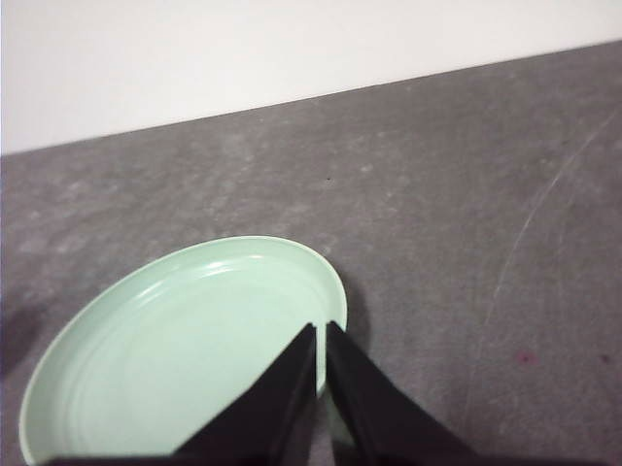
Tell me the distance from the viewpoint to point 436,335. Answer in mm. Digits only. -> 260
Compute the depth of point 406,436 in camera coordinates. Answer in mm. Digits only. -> 70
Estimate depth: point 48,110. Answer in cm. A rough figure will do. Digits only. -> 75
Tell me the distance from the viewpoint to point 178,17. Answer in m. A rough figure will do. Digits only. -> 0.65
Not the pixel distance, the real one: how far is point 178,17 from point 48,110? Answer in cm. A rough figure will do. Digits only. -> 30
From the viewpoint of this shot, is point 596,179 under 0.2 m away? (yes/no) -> no
